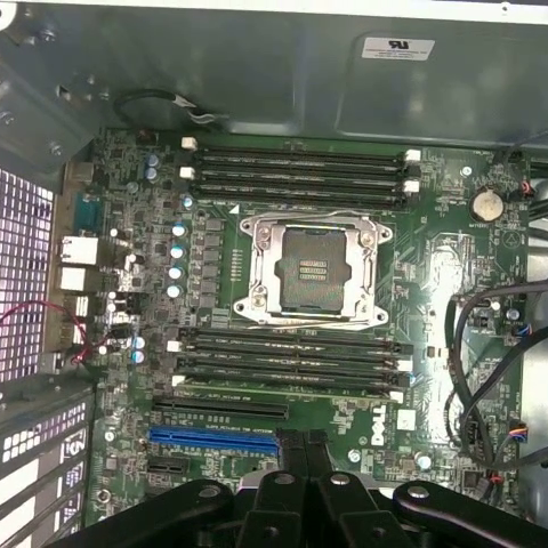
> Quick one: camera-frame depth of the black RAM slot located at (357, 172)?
Roughly 30.6 cm.
